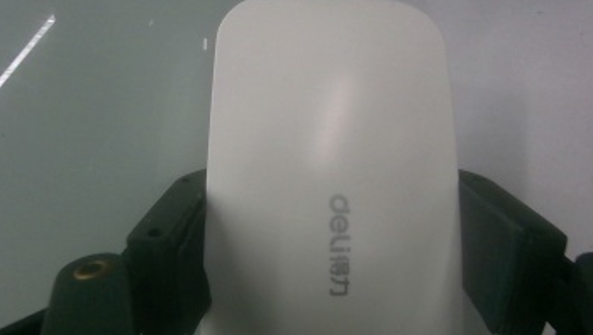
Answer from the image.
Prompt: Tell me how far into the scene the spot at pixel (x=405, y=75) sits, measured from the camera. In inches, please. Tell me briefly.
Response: About 3.5 inches from the camera.

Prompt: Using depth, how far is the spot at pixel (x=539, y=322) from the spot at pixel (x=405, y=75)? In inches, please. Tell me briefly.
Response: Around 2.3 inches, point to point.

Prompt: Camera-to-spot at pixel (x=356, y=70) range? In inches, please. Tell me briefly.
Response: 3.4 inches, roughly.

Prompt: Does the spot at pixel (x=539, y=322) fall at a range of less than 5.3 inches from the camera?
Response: yes

